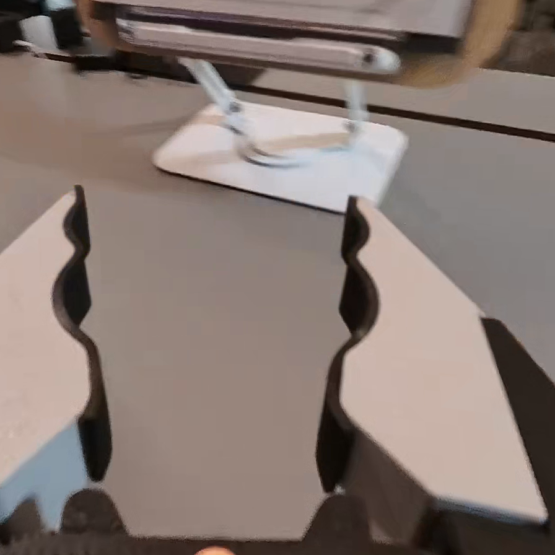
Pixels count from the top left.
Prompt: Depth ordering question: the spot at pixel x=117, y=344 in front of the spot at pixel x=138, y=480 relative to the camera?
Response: no

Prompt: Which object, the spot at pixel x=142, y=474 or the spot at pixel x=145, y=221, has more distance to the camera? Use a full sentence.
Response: Looking at the spot at pixel x=142, y=474 and the spot at pixel x=145, y=221, the one further back is the spot at pixel x=145, y=221.

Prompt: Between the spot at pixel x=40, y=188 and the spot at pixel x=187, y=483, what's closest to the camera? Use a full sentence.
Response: Of the spot at pixel x=40, y=188 and the spot at pixel x=187, y=483, the shallower in depth is the spot at pixel x=187, y=483.

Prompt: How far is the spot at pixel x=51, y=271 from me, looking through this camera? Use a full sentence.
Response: The depth at the spot at pixel x=51, y=271 is 9.4 centimetres.

